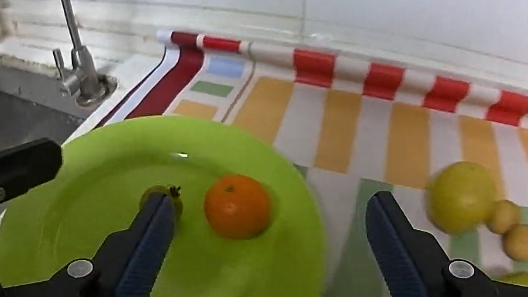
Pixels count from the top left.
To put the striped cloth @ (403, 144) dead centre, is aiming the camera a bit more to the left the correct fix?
no

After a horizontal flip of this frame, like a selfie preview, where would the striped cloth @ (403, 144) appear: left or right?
left

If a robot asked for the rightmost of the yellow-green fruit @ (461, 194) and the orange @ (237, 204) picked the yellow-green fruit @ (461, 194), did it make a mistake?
no

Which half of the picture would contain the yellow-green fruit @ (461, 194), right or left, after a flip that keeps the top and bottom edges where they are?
left

